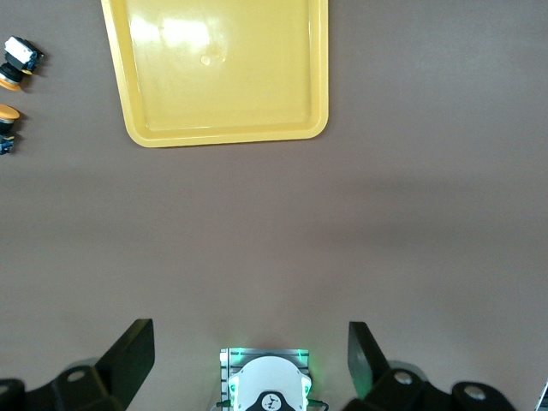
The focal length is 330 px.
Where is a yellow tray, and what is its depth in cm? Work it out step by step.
Pixel: (317, 102)
Edge pixels: (116, 74), (328, 74)
Size in the image = 328 - 116 = 212 px
Physical size ~ 33.6 cm
Distance from the camera = focal length * physical size / size in the image = 330 * 33.6 / 212 = 52.3 cm
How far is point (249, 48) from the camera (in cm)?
53.2
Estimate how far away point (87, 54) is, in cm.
53.2
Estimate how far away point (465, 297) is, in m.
0.69
